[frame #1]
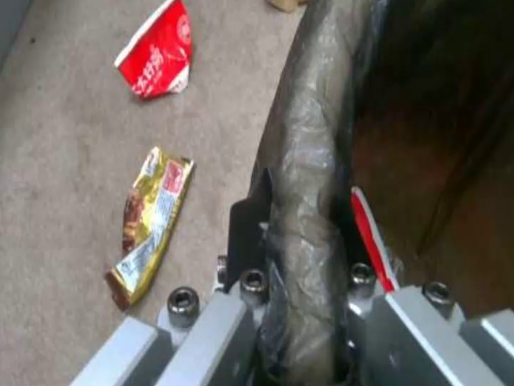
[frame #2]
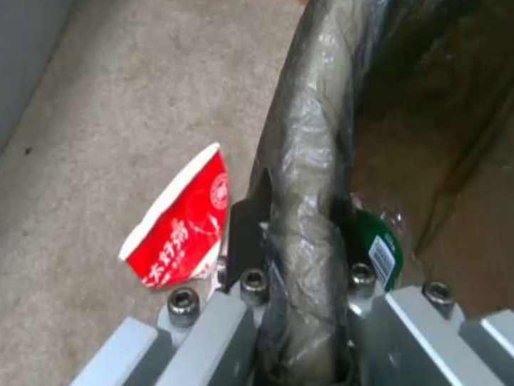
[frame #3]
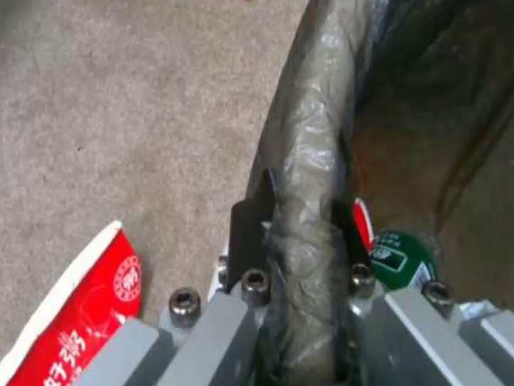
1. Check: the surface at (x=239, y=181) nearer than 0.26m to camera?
No
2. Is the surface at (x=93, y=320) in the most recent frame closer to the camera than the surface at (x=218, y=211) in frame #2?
Yes
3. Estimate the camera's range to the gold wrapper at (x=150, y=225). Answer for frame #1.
0.473m
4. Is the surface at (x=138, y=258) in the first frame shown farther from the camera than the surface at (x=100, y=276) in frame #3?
Yes
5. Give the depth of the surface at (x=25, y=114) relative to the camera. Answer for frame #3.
0.493m
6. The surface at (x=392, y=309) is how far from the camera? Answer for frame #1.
0.085m
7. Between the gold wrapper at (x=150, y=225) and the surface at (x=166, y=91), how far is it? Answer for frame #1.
0.219m
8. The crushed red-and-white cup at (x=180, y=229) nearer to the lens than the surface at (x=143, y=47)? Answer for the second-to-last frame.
Yes
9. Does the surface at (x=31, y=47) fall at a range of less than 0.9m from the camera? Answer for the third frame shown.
Yes
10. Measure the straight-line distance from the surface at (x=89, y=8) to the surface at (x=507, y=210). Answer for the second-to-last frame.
0.752m
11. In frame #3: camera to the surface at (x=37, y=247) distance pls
0.413m
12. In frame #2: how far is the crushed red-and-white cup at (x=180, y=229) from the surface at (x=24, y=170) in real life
0.269m
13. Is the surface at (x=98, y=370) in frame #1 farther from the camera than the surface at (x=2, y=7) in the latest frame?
No
